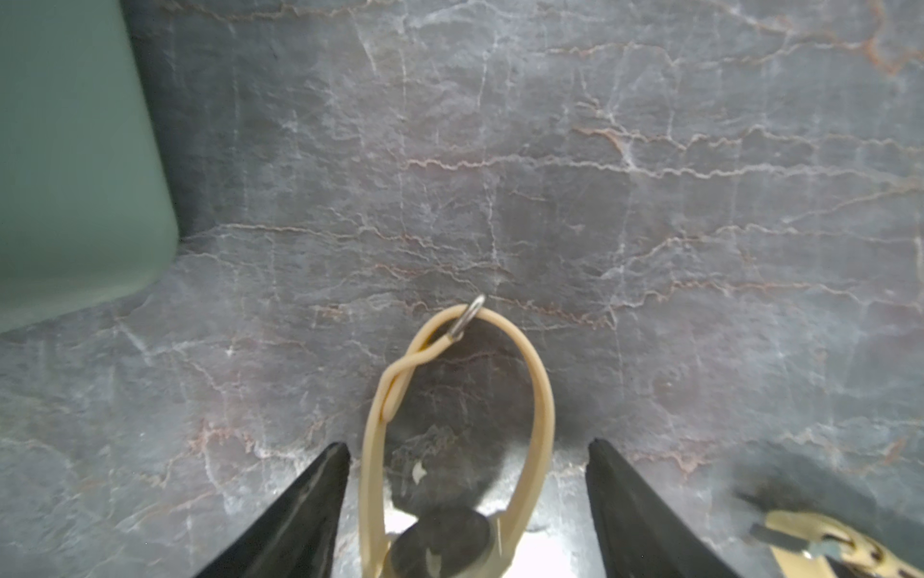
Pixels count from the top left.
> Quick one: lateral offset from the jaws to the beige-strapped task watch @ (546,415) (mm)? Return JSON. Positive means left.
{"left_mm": -25}
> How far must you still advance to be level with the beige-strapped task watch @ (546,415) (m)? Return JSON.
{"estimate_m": 0.010}
